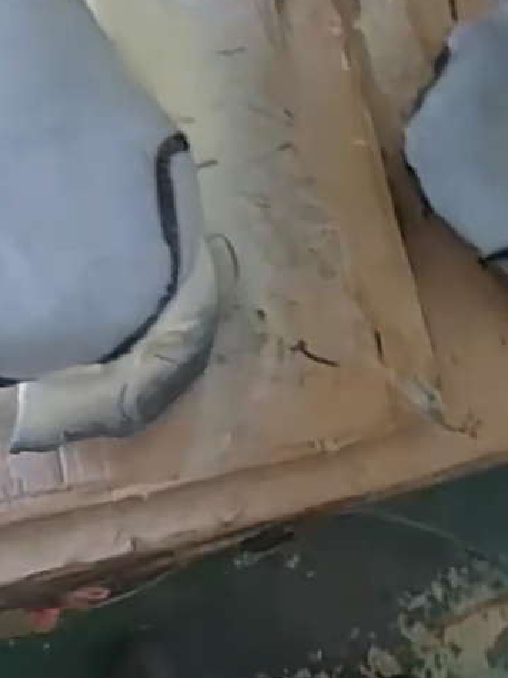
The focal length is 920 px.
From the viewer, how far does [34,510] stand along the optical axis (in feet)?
2.263

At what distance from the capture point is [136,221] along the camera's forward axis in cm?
56.2

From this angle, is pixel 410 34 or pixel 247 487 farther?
pixel 410 34

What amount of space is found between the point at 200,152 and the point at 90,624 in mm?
871

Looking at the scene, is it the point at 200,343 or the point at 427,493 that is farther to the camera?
the point at 427,493

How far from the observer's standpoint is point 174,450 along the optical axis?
684mm

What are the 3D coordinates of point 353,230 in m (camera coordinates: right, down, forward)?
(0.076, -0.079, 0.715)

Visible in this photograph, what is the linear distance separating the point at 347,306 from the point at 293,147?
0.134m

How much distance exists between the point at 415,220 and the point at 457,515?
2.520ft

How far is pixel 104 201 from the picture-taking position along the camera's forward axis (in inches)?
22.47

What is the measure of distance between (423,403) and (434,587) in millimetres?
797

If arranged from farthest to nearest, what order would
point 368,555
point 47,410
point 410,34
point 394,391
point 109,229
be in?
point 368,555 → point 410,34 → point 394,391 → point 47,410 → point 109,229

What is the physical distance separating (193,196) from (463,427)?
0.271 m

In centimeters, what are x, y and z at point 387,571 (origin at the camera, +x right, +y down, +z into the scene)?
(20.5, 35.7, 137.8)

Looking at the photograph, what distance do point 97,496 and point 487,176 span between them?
36.9cm

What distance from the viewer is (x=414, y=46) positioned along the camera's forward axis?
0.776m

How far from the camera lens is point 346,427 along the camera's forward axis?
2.203 feet

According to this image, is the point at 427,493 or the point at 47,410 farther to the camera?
the point at 427,493

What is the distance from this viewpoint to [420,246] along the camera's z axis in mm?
720

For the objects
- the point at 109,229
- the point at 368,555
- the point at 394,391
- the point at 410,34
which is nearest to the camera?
the point at 109,229

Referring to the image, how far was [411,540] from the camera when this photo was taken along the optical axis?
1379 mm

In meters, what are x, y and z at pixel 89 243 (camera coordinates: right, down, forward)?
(-0.095, -0.053, 0.555)

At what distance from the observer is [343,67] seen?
0.752 meters
